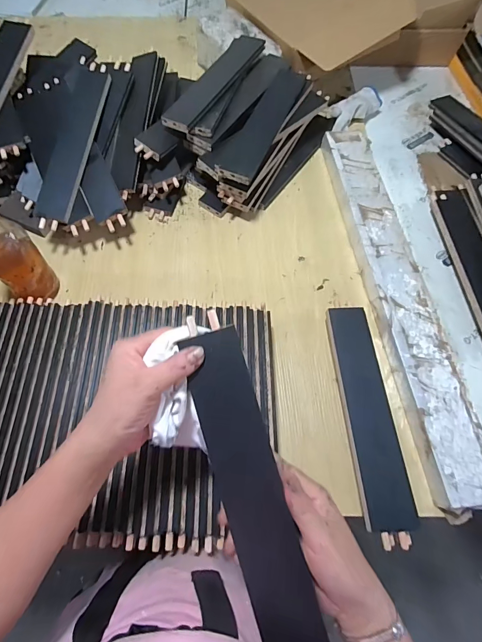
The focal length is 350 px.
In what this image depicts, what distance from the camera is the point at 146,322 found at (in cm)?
50.6

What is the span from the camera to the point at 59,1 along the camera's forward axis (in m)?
0.910

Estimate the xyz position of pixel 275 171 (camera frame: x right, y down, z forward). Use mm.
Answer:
(66, -297, 668)

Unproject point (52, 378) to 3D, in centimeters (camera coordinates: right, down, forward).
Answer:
(-25.9, 7.7, 46.1)

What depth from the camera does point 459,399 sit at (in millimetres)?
524

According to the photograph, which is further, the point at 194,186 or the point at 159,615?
the point at 194,186

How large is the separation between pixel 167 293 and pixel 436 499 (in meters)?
0.482

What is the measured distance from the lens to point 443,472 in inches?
19.35

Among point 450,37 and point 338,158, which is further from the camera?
point 450,37

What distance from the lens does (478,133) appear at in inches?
30.74

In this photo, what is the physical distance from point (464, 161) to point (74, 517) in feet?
2.972

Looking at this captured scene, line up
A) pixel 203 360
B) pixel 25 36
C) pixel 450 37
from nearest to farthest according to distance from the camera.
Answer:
1. pixel 203 360
2. pixel 25 36
3. pixel 450 37

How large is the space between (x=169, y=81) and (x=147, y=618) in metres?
0.841

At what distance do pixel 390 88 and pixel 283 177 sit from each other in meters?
0.447

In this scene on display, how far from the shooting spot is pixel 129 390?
283 millimetres

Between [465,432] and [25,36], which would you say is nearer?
[465,432]

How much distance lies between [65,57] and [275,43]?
1.424ft

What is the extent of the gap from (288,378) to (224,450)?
0.252 m

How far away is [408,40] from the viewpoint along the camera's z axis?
0.832 meters

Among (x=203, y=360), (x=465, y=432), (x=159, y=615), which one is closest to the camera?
(x=203, y=360)

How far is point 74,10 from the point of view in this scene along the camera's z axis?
2.956 feet

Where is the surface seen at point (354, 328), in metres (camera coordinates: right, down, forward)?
(0.168, 0.008, 0.546)

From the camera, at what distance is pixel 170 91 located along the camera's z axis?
26.46 inches
